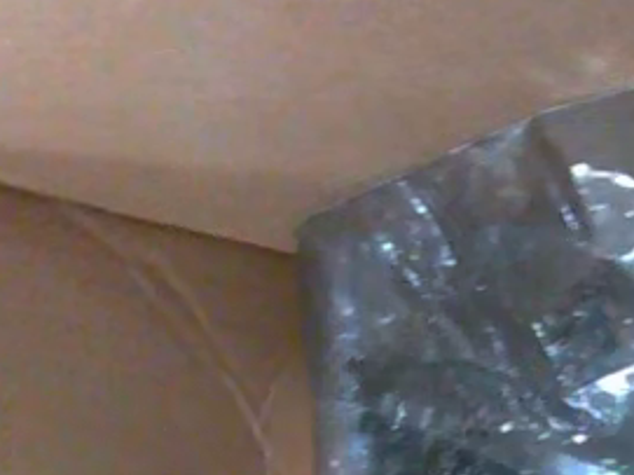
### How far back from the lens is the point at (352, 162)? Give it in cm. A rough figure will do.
21 cm.

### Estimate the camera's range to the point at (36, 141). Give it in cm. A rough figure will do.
22 cm.

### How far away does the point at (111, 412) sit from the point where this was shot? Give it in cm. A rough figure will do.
25 cm.

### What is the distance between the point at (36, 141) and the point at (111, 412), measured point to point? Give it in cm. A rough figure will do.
7 cm.

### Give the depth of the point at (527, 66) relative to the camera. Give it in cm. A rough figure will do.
16 cm.

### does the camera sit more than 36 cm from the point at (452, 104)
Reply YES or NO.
NO.

